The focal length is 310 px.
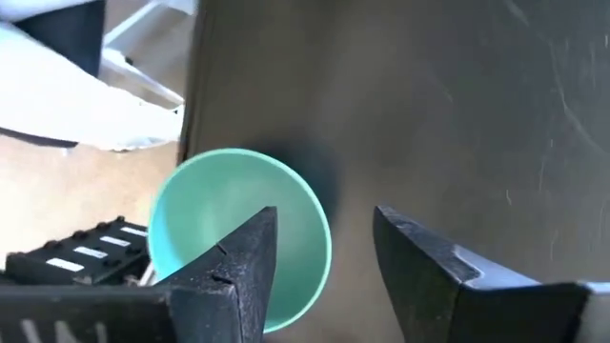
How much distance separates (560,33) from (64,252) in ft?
1.978

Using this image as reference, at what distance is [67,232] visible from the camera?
142.5 centimetres

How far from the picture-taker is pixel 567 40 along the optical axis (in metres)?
0.245

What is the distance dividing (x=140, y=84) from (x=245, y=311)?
1241 mm

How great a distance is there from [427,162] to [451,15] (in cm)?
12.5

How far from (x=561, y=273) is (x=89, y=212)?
5.403ft

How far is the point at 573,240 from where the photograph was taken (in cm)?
26.4

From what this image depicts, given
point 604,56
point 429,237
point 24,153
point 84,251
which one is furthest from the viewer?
point 24,153

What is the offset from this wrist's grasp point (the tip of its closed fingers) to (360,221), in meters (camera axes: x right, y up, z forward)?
(0.043, -0.030, 0.186)

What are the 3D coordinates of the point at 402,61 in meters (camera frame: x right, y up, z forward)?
(0.086, 0.096, 0.269)

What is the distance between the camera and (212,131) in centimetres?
30.9

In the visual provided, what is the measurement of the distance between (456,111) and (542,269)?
6.30 inches

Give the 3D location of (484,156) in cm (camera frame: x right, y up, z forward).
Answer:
(15.7, 1.2, 26.8)

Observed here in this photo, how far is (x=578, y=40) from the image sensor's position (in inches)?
9.60

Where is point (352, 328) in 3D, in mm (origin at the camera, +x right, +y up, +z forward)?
(49, -159, 310)

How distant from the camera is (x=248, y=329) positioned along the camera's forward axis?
68 mm

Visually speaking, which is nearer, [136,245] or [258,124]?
[258,124]

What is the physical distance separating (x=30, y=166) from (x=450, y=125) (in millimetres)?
1798

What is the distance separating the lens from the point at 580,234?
10.32 inches

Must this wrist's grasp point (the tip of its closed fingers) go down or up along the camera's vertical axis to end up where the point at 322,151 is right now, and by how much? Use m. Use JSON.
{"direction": "up", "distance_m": 0.036}

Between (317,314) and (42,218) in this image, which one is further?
(42,218)

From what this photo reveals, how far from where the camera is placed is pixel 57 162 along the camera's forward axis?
4.536ft

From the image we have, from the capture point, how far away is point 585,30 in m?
0.242

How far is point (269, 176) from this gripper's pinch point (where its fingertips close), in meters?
0.155

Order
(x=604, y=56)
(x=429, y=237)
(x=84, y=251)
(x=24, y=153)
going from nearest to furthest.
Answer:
(x=429, y=237) < (x=604, y=56) < (x=84, y=251) < (x=24, y=153)

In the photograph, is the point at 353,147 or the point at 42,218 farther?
the point at 42,218

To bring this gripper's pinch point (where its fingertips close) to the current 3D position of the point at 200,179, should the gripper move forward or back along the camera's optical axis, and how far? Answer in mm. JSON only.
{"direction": "forward", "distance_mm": 154}
